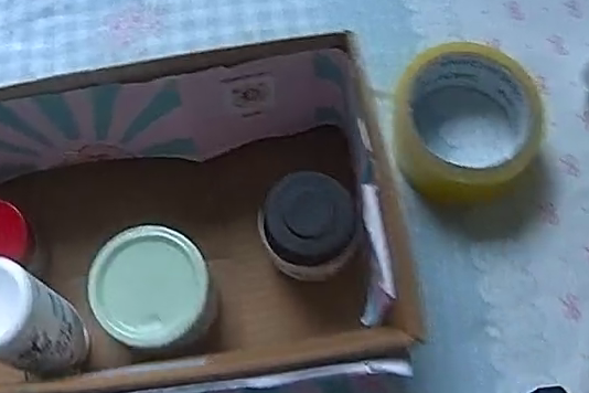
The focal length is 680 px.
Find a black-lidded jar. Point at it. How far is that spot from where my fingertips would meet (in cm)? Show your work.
Where the fingertips would meet: pixel (226, 390), depth ≈ 12.9 cm
Black-lidded jar: pixel (308, 221), depth ≈ 36.5 cm
Ahead = object depth - fingertip depth = 36.5 - 12.9 = 23.6 cm
Right of the fingertips ≈ 4.6 cm
Down from the fingertips ≈ -2.7 cm
Distance = sqrt(ahead^2 + right^2 + down^2) = sqrt(23.6^2 + 4.6^2 + (-2.7)^2) = 24.2 cm
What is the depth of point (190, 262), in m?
0.378
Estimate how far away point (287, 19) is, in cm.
46.8
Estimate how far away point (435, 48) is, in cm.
40.3
